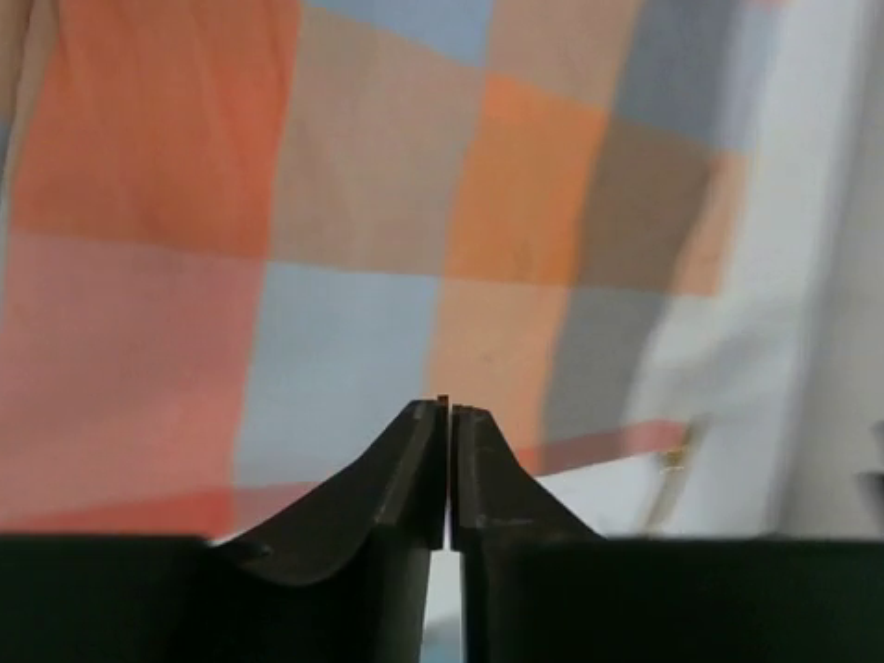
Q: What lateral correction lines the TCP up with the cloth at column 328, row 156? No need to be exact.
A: 6cm left.
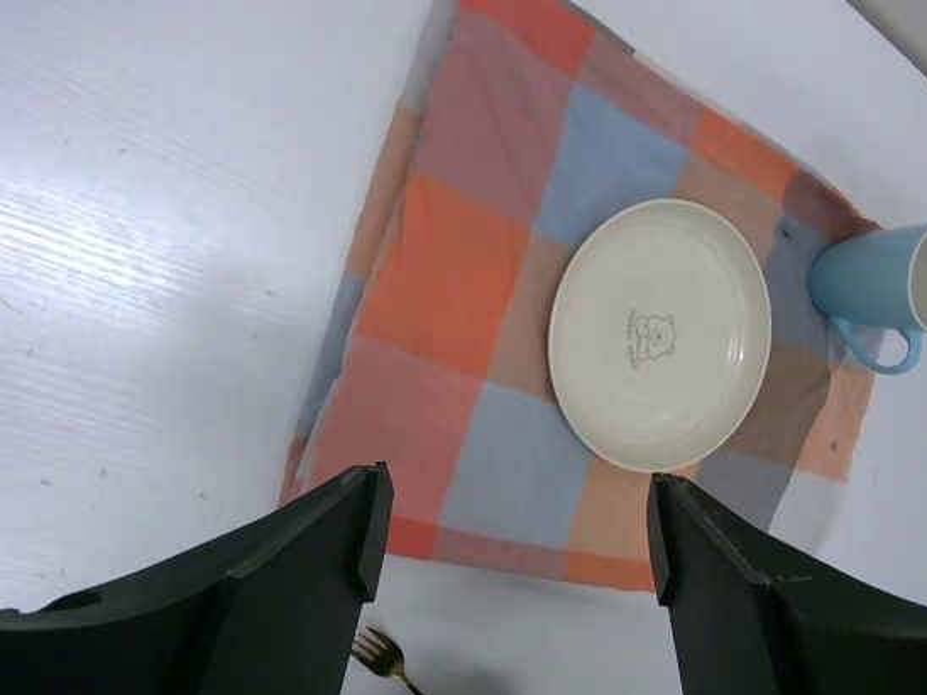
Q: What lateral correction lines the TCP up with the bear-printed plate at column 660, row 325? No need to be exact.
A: 9cm right.
